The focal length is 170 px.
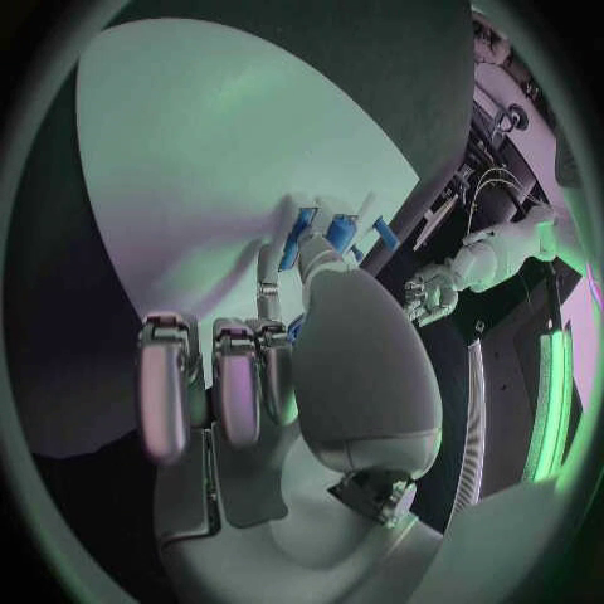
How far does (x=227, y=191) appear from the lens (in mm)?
84

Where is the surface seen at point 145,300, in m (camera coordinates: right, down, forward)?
(-0.103, 0.000, 0.088)

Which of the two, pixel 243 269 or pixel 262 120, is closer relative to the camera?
pixel 262 120

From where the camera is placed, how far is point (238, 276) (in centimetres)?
14.0

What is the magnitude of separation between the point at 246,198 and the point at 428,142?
29.3 centimetres

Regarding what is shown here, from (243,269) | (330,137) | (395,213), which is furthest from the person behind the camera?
(395,213)

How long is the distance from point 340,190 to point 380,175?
0.068 meters

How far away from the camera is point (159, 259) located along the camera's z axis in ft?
0.263

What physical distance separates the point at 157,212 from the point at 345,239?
134 mm

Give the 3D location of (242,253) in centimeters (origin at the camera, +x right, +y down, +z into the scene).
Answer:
(-4.3, -2.9, 12.5)

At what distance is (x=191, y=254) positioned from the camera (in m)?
0.095

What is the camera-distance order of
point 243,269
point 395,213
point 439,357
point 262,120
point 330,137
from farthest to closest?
1. point 439,357
2. point 395,213
3. point 243,269
4. point 330,137
5. point 262,120

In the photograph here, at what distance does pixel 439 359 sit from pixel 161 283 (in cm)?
213.7

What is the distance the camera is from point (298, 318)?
34.4 centimetres

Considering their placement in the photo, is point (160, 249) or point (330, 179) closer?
point (160, 249)

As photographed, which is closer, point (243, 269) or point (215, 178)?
point (215, 178)

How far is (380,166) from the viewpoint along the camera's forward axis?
15.0cm

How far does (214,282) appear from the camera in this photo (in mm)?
126

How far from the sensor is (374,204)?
0.199 metres

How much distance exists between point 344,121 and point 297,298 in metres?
0.209

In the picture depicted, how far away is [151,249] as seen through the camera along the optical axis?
0.073m

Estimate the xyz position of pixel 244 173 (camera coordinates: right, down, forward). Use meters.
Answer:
(-0.030, -0.057, 0.082)
